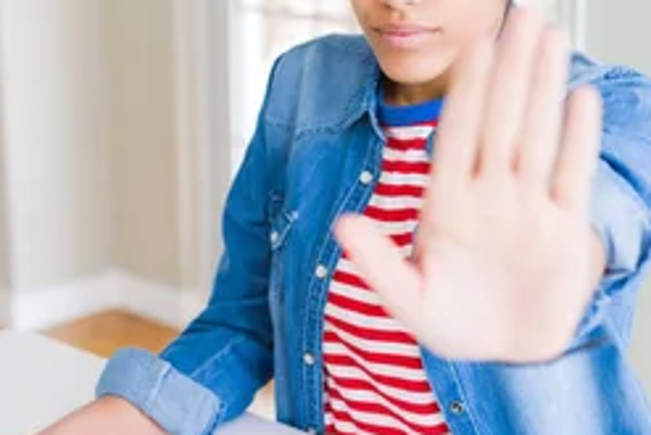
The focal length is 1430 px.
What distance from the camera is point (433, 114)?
1.32 m

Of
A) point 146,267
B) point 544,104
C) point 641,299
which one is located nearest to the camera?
point 544,104

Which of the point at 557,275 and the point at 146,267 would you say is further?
the point at 146,267

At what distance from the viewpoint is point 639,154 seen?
3.73 feet

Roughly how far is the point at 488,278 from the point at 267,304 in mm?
556

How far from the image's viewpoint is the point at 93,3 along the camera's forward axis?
12.3ft

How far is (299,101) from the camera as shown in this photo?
1.40 m

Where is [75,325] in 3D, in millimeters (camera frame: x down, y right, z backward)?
(289, -670, -3808)

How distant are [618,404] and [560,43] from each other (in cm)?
48

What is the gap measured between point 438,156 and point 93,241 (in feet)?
10.2

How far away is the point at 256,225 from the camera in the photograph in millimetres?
1425

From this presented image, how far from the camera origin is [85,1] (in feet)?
12.2

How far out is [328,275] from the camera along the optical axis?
133cm

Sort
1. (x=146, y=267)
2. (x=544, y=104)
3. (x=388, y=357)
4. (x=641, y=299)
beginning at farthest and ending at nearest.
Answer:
(x=146, y=267) > (x=641, y=299) > (x=388, y=357) > (x=544, y=104)

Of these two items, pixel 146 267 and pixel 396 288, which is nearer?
pixel 396 288

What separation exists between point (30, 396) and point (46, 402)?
2 centimetres

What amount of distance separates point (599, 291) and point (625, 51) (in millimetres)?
1406

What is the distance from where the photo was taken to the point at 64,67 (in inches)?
146

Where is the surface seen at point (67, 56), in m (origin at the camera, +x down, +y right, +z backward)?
(-0.42, -0.67, -3.71)

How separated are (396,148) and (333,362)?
0.21 meters

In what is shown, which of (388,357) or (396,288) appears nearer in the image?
(396,288)

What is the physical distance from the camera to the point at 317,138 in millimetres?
1363

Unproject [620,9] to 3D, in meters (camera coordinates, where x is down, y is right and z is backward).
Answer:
(-0.34, 0.48, -2.35)
